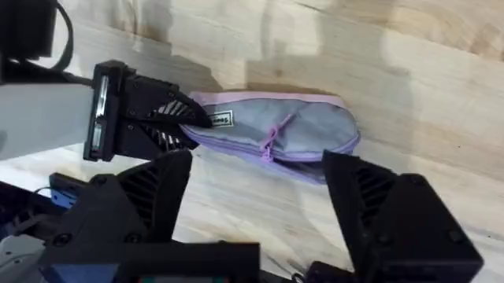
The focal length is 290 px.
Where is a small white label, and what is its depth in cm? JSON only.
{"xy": [221, 118], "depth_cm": 35.5}
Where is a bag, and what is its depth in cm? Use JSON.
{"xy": [276, 129], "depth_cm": 32.2}
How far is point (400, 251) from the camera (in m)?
0.102
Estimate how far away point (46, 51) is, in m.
0.287
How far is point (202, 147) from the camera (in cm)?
44.3
